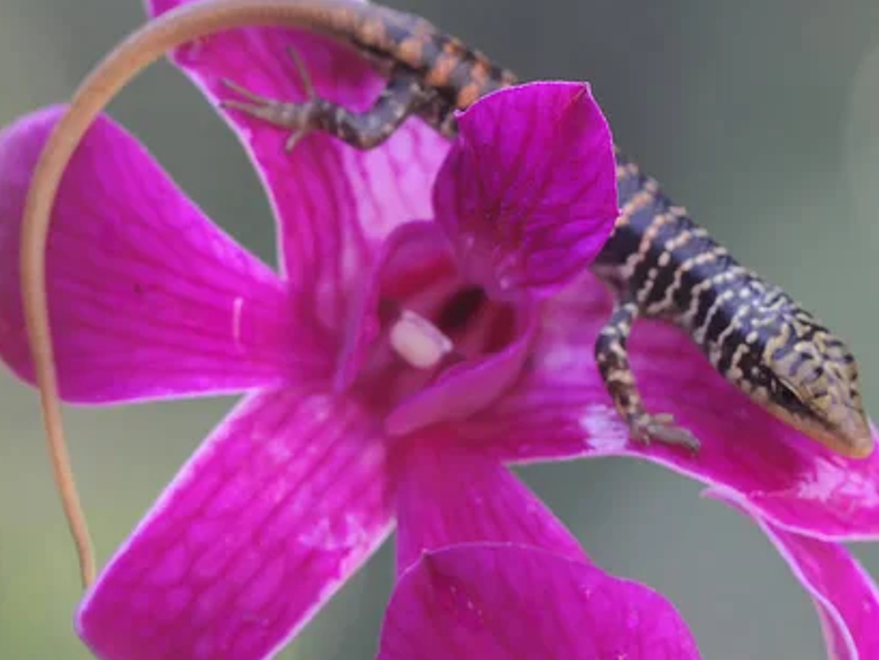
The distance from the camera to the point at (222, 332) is 13.4 cm.
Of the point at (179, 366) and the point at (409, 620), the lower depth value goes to the point at (409, 620).
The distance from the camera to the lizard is 14.9 cm.
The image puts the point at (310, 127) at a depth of 13.9 cm.
